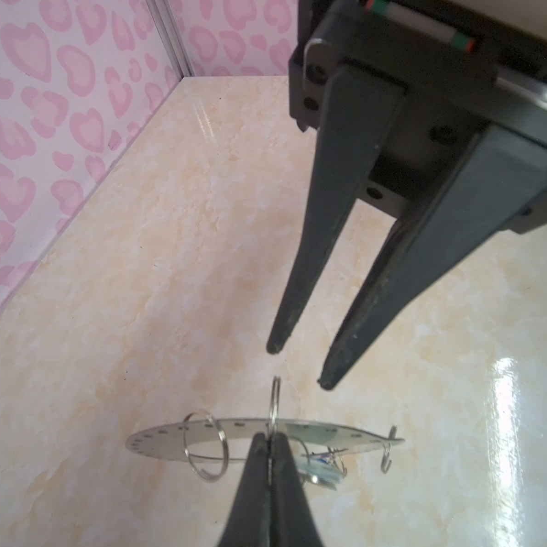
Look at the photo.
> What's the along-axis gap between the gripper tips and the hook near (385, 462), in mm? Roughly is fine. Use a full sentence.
The axial distance from the jaws to the hook near (385, 462) is 111 millimeters.
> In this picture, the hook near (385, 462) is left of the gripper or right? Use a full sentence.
Aligning the TCP with the hook near (385, 462) requires a shift to the right.
